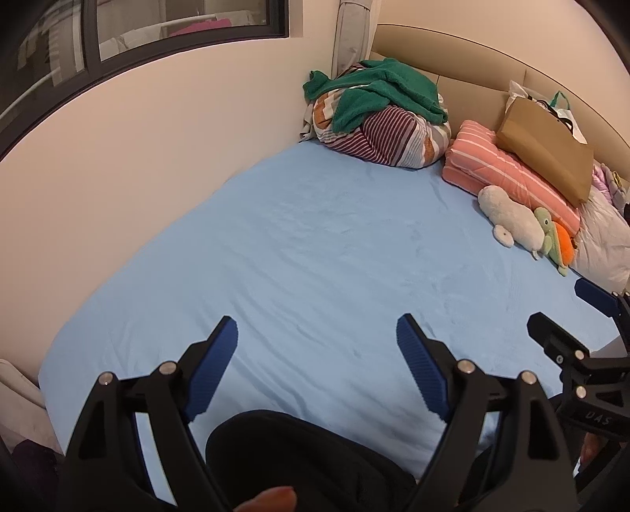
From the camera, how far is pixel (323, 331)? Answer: It's roughly 43.5 cm from the lens.
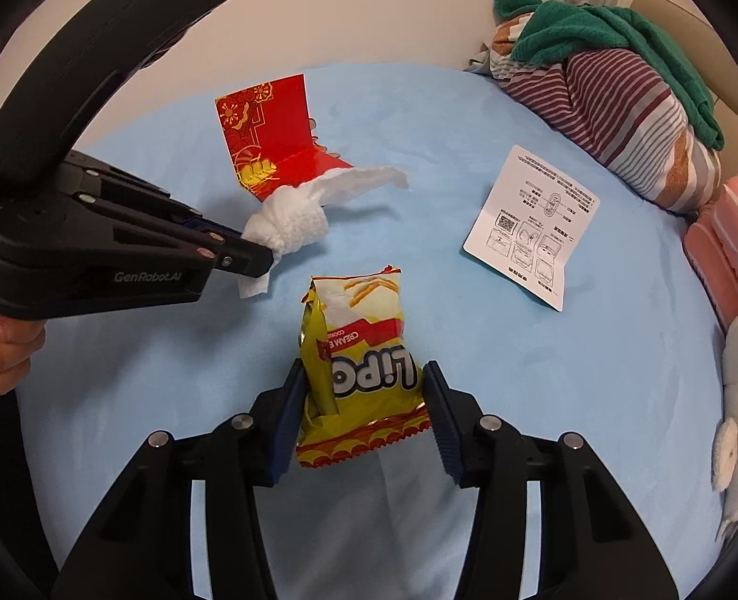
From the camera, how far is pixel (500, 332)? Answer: It's roughly 16.9 cm from the lens.
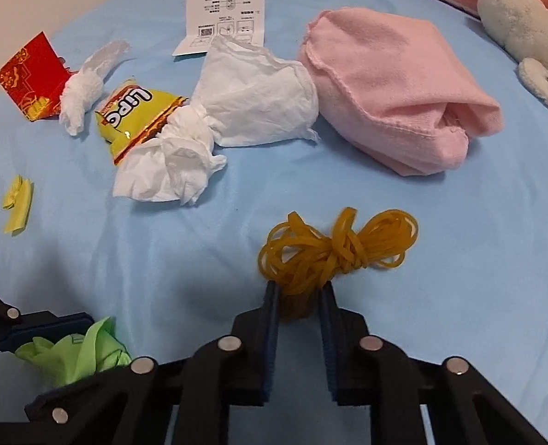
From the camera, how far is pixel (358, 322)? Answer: It's roughly 9.0 cm from the lens.
